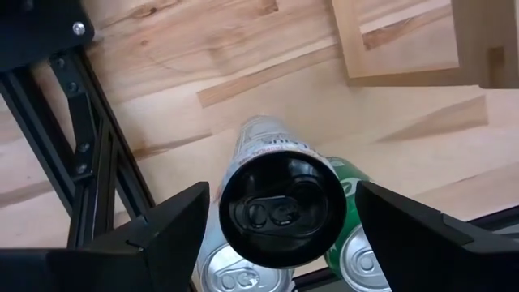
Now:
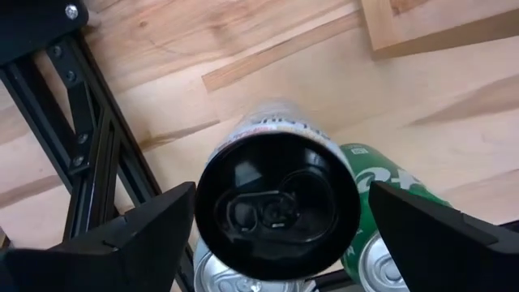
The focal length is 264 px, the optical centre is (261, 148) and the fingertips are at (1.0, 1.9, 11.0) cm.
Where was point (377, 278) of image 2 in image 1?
[354, 269]
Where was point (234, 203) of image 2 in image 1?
[250, 206]
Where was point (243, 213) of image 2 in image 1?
[257, 214]
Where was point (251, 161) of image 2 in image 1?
[264, 172]
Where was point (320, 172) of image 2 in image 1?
[317, 181]
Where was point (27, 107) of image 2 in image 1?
[23, 115]
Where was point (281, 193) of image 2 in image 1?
[287, 197]
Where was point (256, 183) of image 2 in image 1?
[267, 190]
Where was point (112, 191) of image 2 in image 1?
[112, 197]
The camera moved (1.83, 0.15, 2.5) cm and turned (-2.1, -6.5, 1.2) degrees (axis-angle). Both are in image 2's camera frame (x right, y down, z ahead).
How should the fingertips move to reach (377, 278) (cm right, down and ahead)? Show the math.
Same point in image 1: (354, 269)
Lens distortion: small
Corrected for the turn = (354, 269) rotated by (2.1, 6.5, -1.2) degrees = (390, 261)
Shift in y = 261 − 278 = -17 px
Pixels from centre = 261 − 148 = 113 px
Depth = (focal length × move down − pixels from centre × move ahead) / shift = (264 × 0.15 − 113 × 2.5) / (-17) = (39.6 − 282.5) / (-17) = -242.9 / (-17) = 14.3 cm
Right of the camera = (x − centre x) × depth / focal length = (377 − 261) × 14.3 / 264 = 6.3 cm
Down from the camera = (y − centre y) × depth / focal length = (278 − 148) × 14.3 / 264 = 7.0 cm
Offset = (right, down, depth) − fingertips = (6.3, 7.0, 14.3) − (1.0, 1.9, 11.0) = (5.3, 5.1, 3.3) cm
Would the fingertips close on that exact spot? no
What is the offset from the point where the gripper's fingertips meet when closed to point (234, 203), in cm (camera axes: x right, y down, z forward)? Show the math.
Same point in image 1: (250, 206)
Lens distortion: small
Corrected for the turn = (250, 206) rotated by (2.1, 6.5, -1.2) degrees = (281, 196)
Shift in x = 281 − 234 = 47 px
Pixels from centre = 281 − 261 = 20 px
Depth = (focal length × move right − pixels from centre × move ahead) / shift = (264 × 1.83 − 20 × 2.5) / 47 = (483.12 − 50) / 47 = 433.12 / 47 = 9.2 cm
Right of the camera = (x − centre x) × depth / focal length = (234 − 261) × 9.2 / 264 = -0.9 cm
Down from the camera = (y − centre y) × depth / focal length = (203 − 148) × 9.2 / 264 = 1.9 cm
Offset = (right, down, depth) − fingertips = (-0.9, 1.9, 9.2) − (1.0, 1.9, 11.0) = (-1.9, 0.0, -1.8) cm
Would the fingertips close on that exact spot? yes
